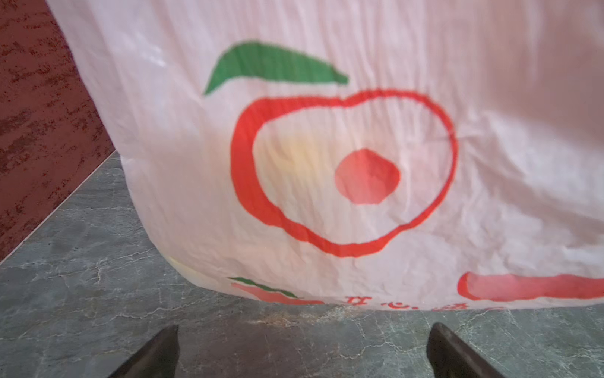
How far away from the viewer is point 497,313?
21.4 cm

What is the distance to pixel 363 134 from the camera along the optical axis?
6.0 centimetres

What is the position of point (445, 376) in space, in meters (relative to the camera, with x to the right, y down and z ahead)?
(0.048, 0.059, 0.083)

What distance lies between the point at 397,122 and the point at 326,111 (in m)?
0.016

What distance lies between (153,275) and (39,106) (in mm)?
239

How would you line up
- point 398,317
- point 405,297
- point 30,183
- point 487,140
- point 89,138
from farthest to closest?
point 89,138
point 30,183
point 398,317
point 405,297
point 487,140

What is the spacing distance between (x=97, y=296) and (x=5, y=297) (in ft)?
0.210

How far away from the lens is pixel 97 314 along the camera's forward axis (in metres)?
0.186

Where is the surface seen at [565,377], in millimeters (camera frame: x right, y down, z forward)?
(197, 132, 183)

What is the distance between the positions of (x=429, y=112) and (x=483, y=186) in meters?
0.025

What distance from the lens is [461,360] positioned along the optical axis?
74 millimetres

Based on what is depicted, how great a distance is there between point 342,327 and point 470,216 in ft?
0.515

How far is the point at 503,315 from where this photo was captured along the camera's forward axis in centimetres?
21.3

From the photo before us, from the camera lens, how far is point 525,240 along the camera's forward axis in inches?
2.86

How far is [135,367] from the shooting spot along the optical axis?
0.073 meters

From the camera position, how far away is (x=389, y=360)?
18.1 cm

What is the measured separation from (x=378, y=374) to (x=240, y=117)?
0.191m

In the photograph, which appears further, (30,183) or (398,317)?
(30,183)

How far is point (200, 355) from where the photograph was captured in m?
0.173

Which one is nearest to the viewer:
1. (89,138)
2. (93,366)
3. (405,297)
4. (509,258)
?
(509,258)

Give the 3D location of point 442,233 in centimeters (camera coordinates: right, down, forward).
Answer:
(4.3, 1.3, 7.6)

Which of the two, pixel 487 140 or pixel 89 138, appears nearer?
pixel 487 140

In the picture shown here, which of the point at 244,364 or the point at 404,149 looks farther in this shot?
the point at 244,364
